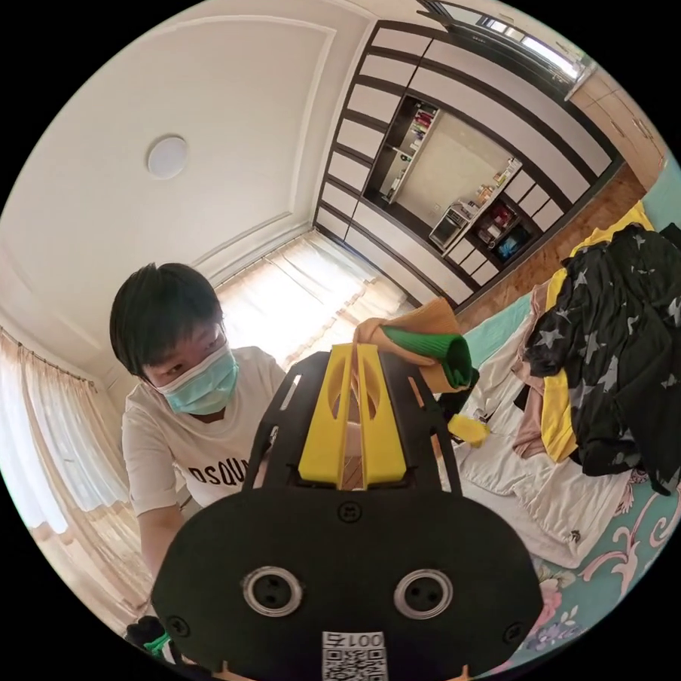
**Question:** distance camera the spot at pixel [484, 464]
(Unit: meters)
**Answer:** 0.32

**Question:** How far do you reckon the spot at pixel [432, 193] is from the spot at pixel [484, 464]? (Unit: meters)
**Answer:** 3.23

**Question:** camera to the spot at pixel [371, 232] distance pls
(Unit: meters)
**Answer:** 2.99

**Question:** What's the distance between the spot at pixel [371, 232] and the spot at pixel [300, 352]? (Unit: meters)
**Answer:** 2.08

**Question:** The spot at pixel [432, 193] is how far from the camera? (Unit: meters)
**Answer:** 2.37

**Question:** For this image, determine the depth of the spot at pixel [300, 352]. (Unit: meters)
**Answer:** 2.65

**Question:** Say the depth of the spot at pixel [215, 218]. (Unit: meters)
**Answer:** 2.09

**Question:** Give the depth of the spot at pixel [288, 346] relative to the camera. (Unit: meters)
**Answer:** 2.66

